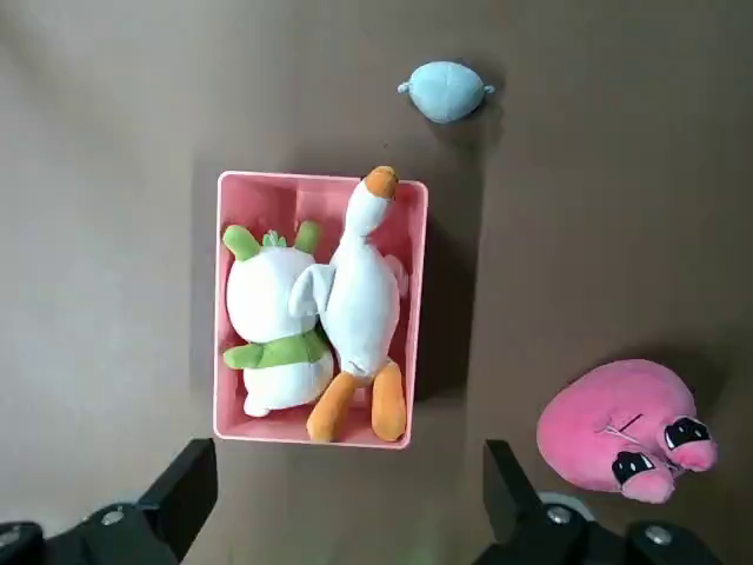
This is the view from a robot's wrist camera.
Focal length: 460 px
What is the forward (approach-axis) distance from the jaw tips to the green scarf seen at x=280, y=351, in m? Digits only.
0.378
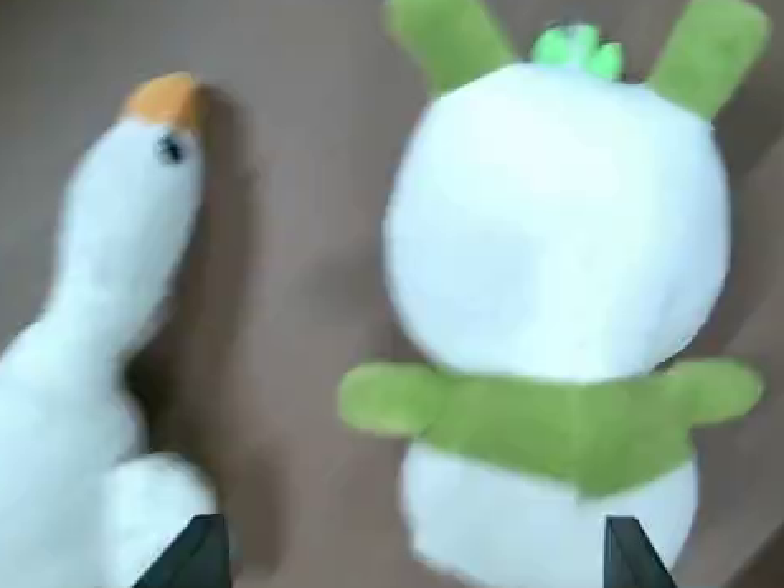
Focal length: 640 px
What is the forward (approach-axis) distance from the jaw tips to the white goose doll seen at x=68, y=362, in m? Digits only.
0.088
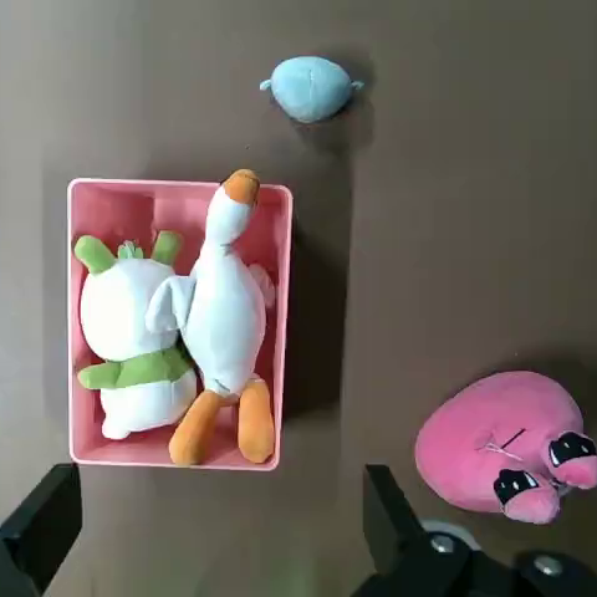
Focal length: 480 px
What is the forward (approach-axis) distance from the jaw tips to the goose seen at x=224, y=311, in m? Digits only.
0.381
